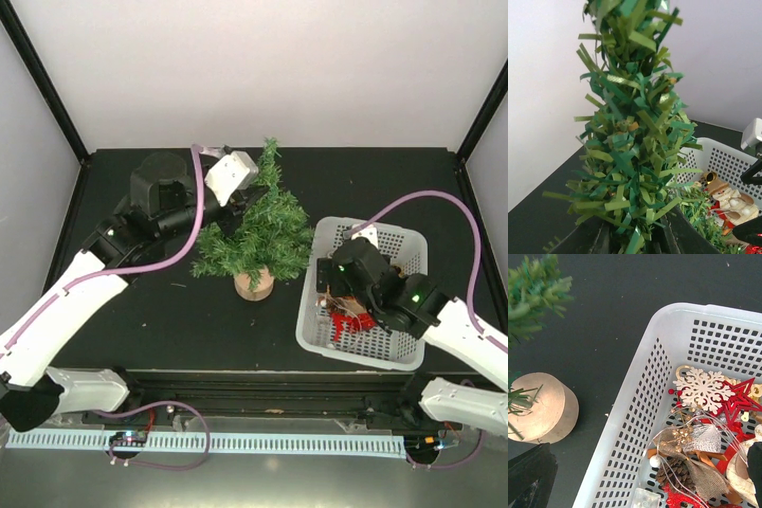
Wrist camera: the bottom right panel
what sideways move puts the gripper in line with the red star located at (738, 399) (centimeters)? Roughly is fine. right by 12
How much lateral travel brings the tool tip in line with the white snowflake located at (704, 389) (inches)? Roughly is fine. right by 3
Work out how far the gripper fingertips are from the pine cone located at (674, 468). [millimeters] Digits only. 176
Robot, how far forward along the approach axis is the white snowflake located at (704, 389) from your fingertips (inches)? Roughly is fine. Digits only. 8
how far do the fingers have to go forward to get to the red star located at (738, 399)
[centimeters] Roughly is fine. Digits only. 18
